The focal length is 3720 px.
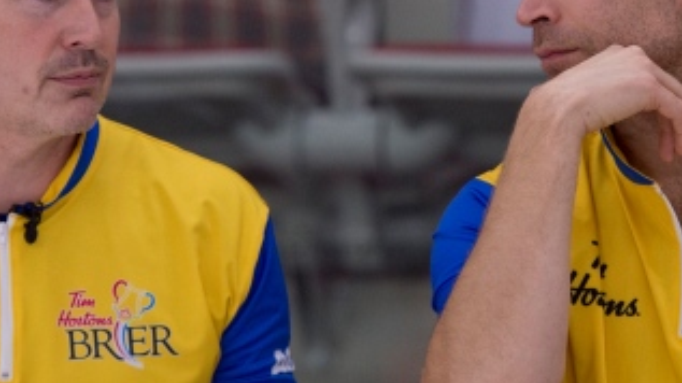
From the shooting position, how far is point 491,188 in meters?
4.91

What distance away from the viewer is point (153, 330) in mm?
4494

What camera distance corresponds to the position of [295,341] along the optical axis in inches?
316

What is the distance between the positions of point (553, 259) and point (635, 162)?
17.2 inches

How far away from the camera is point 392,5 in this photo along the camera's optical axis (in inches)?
316

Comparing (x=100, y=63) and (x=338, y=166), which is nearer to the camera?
(x=100, y=63)

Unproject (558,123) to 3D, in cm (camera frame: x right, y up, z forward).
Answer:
(26, 8, 441)

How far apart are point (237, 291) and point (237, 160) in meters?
3.47

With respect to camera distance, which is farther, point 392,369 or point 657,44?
point 392,369

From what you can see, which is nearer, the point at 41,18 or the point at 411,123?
the point at 41,18

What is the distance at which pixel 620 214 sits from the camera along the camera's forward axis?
473 centimetres

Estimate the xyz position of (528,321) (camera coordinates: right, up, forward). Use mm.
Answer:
(216, -150, 4299)

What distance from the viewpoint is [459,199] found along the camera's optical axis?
195 inches

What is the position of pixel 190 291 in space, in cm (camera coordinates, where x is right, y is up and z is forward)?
(-18, -12, 453)

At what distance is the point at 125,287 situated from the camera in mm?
4529

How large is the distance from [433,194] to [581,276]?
3334mm

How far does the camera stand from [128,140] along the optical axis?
4.75m

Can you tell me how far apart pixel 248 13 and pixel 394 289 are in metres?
0.69

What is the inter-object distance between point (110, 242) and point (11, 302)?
0.17 meters

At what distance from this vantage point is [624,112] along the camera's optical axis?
14.3 feet

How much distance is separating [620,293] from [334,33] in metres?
3.45
